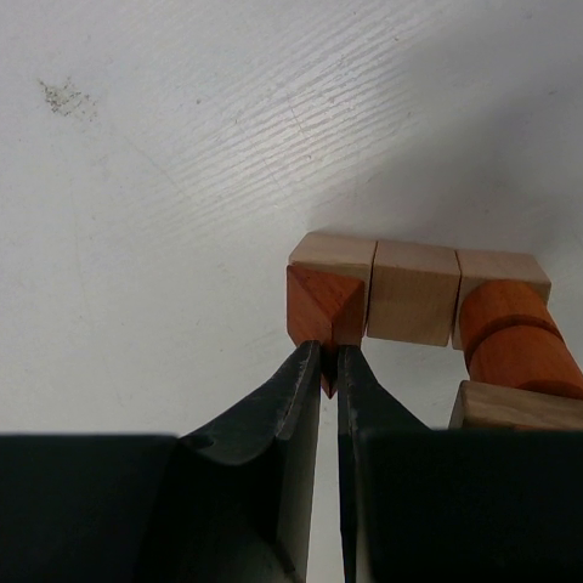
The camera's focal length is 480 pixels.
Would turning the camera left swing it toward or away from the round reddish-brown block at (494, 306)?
away from
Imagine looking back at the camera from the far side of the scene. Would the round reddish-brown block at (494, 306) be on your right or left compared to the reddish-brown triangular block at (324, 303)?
left
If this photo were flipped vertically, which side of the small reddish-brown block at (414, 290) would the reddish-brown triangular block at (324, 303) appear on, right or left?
left
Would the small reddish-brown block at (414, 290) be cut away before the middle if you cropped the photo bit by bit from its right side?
yes
